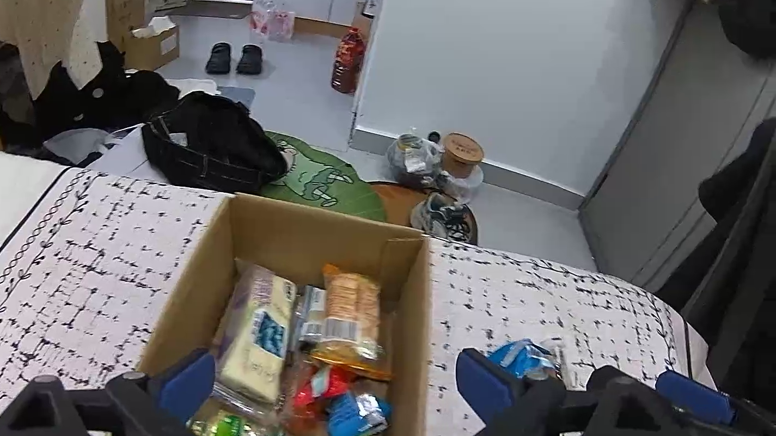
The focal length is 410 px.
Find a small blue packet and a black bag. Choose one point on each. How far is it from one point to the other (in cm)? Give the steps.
Small blue packet: at (356, 416), depth ≈ 25.4 cm
Black bag: at (214, 144), depth ≈ 96.6 cm
Difference in the image plane ≈ 50.4 cm
Depth difference = 96.6 - 25.4 = 71.2 cm
Straight-line distance = √(difference in the image plane² + depth difference²) = √(50.4² + 71.2²) = 87.2 cm
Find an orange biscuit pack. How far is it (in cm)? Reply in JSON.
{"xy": [352, 318], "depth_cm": 26.9}
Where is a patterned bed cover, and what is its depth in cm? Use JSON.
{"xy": [41, 286], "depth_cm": 31.3}
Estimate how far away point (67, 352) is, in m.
0.275
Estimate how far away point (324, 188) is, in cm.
118.9
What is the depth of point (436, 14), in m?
1.016
